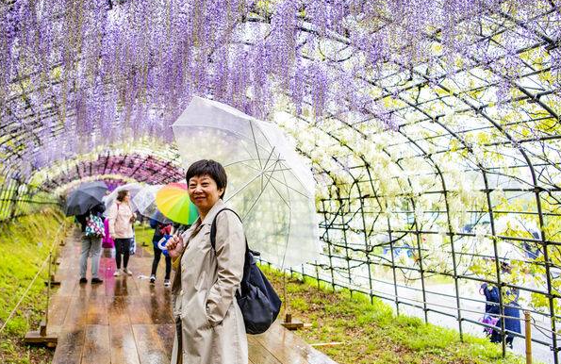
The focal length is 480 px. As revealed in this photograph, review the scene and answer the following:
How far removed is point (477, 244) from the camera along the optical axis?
5.72 meters

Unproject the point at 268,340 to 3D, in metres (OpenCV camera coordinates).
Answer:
(-0.11, 1.45, 4.34)

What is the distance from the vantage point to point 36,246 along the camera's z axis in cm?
1145

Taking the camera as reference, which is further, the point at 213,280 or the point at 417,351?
the point at 417,351

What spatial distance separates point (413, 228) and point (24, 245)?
28.2ft

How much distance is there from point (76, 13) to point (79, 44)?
34 centimetres

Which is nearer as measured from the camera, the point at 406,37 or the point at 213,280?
the point at 213,280

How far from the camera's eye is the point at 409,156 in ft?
21.6

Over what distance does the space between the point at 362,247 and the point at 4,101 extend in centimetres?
591

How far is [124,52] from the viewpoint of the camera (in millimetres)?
4665

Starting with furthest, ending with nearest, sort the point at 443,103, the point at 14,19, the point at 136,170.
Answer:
the point at 136,170 → the point at 443,103 → the point at 14,19

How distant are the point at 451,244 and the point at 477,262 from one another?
39cm

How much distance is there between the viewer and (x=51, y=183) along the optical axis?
911 inches

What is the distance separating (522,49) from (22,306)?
588cm

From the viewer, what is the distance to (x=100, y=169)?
2215 cm

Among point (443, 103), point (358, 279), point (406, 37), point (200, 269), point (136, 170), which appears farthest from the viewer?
point (136, 170)

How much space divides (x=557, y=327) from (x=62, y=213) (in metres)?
25.9

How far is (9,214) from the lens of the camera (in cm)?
1180

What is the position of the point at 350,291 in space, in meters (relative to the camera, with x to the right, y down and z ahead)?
(1.18, 1.87, 8.21)

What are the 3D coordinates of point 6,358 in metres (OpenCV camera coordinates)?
(-2.26, 1.45, 3.80)

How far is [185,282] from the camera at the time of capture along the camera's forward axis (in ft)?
6.64

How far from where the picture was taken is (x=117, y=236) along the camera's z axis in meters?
6.99

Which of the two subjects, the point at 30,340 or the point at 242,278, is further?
the point at 30,340
